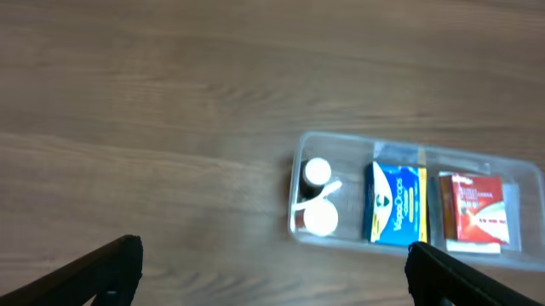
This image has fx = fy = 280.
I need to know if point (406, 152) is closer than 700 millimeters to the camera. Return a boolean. true
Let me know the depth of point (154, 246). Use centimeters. 38.0 centimeters
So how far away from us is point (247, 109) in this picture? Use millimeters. 443 millimeters
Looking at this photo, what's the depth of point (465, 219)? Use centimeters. 34.6 centimeters
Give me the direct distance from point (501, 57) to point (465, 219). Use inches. 14.3 inches
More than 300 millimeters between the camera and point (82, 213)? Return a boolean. true
